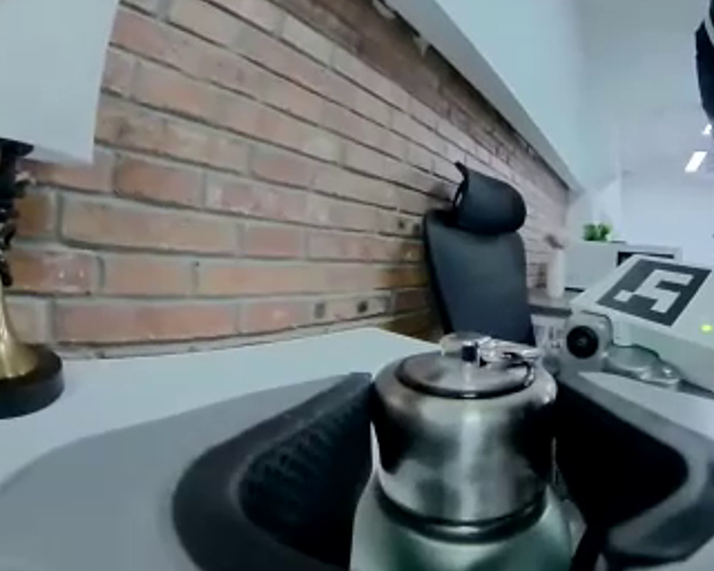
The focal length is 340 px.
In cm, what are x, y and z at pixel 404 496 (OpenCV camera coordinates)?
(1.2, 7.0, 10.7)

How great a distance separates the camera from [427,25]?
0.612 metres

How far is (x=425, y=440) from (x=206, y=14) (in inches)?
23.14

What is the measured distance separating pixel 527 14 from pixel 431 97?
0.649 metres

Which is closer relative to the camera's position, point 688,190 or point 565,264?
point 565,264

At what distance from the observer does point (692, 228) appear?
221.2 centimetres

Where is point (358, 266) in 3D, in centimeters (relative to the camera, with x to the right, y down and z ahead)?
(0.1, -3.9, 71.1)

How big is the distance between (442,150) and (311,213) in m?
0.476

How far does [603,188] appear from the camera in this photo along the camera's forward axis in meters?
2.072

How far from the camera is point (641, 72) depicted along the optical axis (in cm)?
165.1

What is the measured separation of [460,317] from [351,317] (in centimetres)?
24.3

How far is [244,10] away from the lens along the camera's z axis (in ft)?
1.429

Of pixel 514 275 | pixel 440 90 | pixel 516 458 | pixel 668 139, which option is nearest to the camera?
pixel 516 458

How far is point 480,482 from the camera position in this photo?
3.51 inches

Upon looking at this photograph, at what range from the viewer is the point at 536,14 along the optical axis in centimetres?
93.3

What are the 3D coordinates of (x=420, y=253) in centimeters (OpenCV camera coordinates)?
(16.1, -8.1, 85.6)

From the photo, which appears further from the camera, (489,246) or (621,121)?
(621,121)

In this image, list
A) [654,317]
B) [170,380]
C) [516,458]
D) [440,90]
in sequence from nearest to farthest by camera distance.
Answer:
1. [516,458]
2. [654,317]
3. [170,380]
4. [440,90]

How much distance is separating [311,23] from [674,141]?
12.184ft

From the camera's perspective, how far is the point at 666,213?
243.3 centimetres

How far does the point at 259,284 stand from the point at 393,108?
48.7 centimetres

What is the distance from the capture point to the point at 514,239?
3.317 ft
